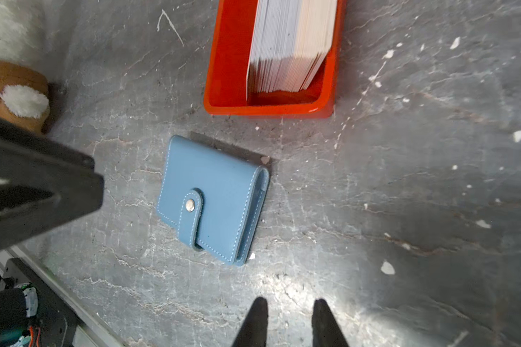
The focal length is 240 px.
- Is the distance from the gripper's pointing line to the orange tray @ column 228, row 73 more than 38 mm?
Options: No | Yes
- Yes
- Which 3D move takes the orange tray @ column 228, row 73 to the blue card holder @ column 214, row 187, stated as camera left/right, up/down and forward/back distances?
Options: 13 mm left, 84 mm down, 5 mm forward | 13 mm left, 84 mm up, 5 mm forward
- 13 mm left, 84 mm down, 5 mm forward
